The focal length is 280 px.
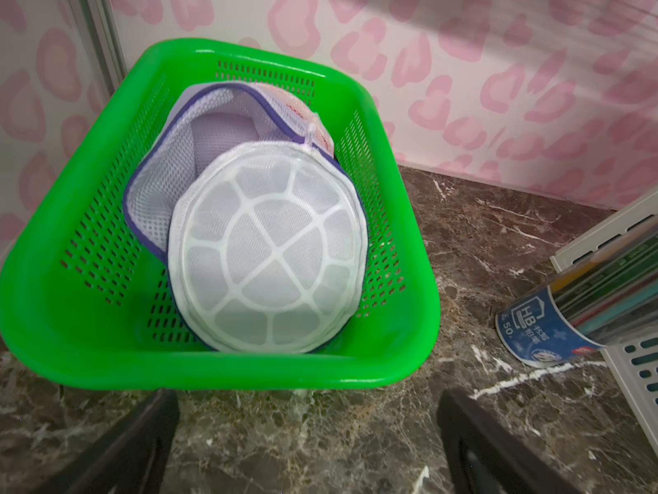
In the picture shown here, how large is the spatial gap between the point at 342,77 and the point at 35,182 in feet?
1.26

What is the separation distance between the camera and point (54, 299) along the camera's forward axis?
0.15 meters

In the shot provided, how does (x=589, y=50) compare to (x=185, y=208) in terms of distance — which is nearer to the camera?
(x=185, y=208)

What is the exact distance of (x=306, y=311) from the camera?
242mm

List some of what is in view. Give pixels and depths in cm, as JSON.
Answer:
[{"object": "green basket", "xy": [221, 372], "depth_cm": 14.1}, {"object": "laundry bag", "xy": [268, 252], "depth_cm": 23.0}]

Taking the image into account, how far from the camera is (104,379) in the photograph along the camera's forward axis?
0.13 meters

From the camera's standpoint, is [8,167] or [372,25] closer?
[8,167]

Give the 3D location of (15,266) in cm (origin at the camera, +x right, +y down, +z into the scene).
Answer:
(-17.2, 1.0, 13.7)

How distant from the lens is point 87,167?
0.620 feet

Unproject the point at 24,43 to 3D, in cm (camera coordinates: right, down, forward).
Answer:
(-31.1, -19.5, 25.7)

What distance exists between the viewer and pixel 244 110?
0.21 m

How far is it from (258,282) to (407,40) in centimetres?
36.1

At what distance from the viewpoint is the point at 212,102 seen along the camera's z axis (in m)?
0.19

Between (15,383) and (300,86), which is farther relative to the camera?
(300,86)

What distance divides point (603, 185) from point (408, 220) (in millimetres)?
566

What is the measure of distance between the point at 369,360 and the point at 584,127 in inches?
21.85

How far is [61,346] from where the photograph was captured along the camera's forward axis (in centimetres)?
12.8

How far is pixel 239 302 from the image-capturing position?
221mm
